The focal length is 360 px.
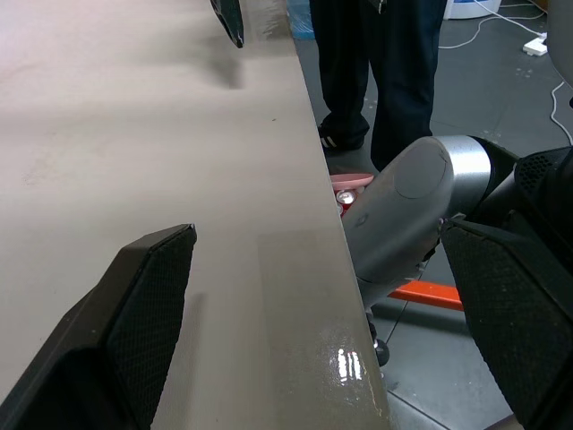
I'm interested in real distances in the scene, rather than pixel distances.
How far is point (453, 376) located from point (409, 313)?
0.512ft

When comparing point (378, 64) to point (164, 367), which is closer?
point (164, 367)

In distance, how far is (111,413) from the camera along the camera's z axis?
6.0cm

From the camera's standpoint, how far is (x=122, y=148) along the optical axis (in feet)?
0.600

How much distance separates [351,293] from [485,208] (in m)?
0.218

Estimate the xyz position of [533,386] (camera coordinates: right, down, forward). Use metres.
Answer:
(0.045, 0.031, 0.064)

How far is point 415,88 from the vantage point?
2.690 ft

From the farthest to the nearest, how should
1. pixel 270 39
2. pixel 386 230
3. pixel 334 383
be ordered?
1. pixel 386 230
2. pixel 270 39
3. pixel 334 383

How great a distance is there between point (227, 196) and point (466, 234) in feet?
0.314

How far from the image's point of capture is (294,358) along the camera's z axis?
0.348 feet

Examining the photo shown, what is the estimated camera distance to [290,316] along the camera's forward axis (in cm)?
11.5

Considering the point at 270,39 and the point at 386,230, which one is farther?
the point at 386,230

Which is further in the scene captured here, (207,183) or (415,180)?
(415,180)

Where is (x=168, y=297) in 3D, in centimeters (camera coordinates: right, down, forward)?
(-2.7, 1.9, 8.1)

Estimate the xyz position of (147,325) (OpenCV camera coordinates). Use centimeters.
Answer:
(-2.7, 2.2, 6.9)

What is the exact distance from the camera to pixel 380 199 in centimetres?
35.1

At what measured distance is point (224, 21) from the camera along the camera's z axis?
7.64 inches

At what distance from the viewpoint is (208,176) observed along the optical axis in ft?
0.531

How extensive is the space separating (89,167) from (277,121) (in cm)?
9.8

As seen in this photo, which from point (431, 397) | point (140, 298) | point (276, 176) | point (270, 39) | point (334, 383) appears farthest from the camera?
point (431, 397)

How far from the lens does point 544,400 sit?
0.061 metres

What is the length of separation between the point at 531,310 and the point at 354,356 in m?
0.053

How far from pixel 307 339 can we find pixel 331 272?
1.00 inches
